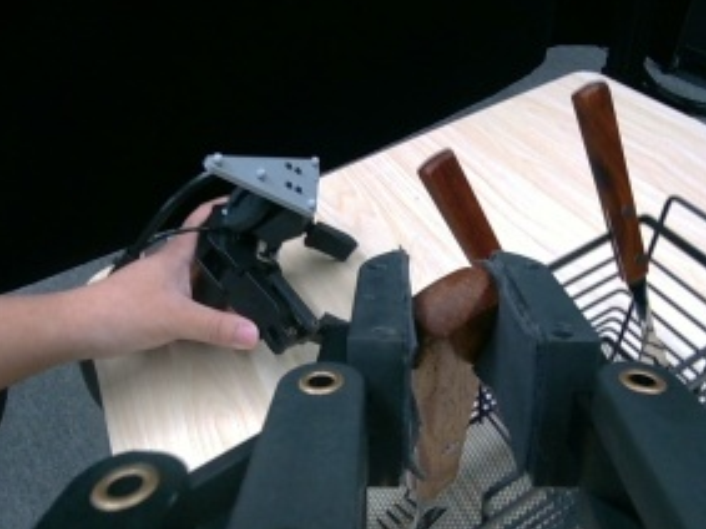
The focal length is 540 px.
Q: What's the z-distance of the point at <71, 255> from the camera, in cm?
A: 130.5 centimetres
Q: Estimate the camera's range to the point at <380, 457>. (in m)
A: 0.080 metres
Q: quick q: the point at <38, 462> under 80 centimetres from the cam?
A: No
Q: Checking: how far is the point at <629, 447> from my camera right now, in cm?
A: 5.8 centimetres
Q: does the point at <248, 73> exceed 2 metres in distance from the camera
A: No
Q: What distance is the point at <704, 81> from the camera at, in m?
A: 1.561 metres
